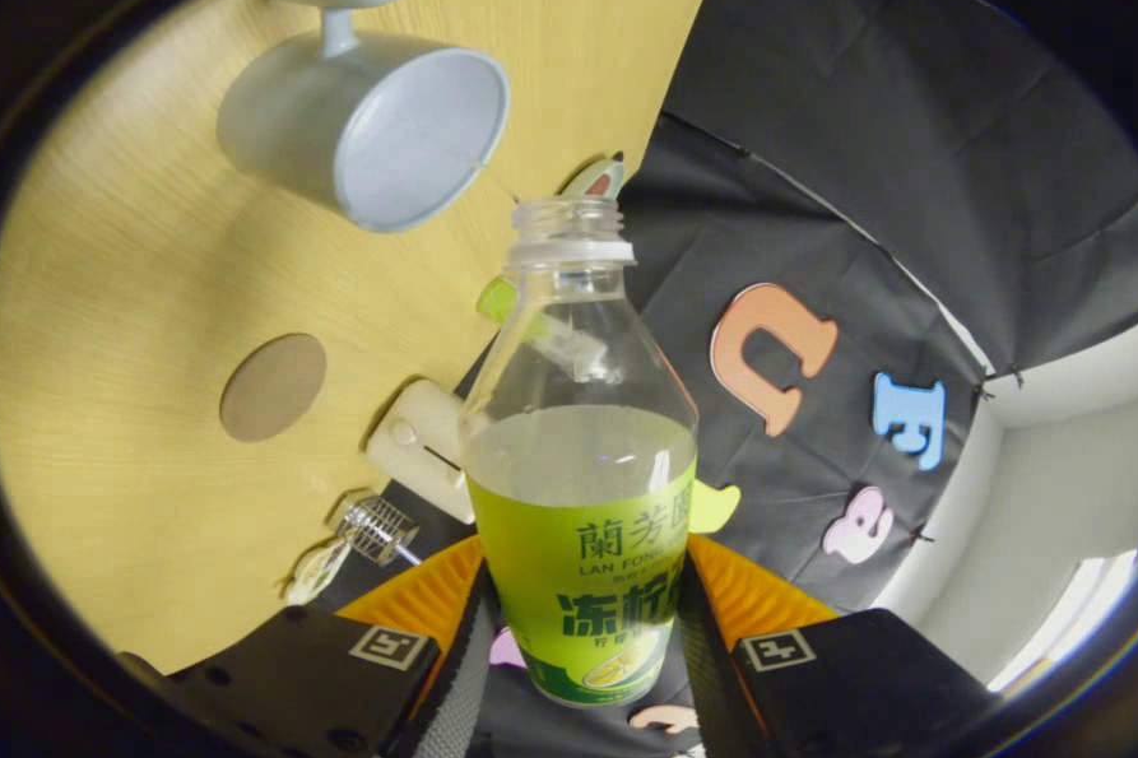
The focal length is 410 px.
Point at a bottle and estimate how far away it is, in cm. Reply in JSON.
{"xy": [579, 431], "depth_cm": 9.1}
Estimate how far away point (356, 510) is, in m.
0.529
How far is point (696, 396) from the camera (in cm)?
78.5
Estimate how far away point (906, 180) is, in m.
0.617
